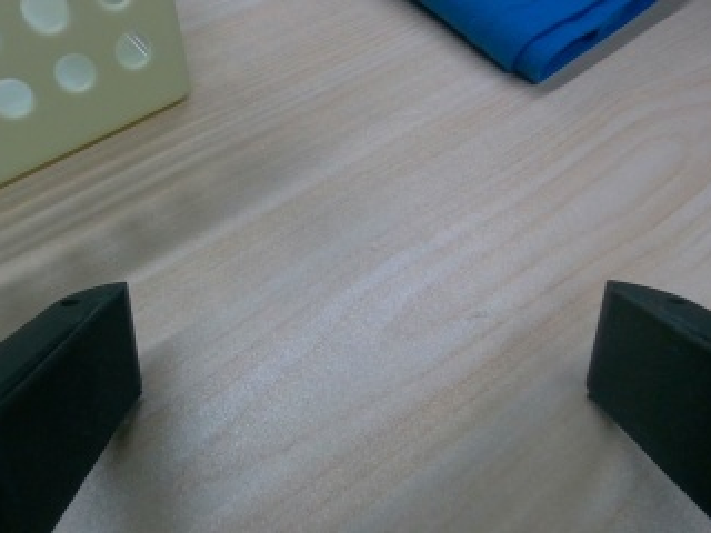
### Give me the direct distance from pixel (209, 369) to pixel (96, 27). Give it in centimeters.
~8 cm

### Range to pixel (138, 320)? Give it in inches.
~4 in

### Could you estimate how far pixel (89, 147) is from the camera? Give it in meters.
~0.13 m

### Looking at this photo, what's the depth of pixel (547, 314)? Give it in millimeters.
~109 mm

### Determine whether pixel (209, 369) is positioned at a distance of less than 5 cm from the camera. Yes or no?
No

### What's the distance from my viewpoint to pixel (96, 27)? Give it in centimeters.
~11 cm

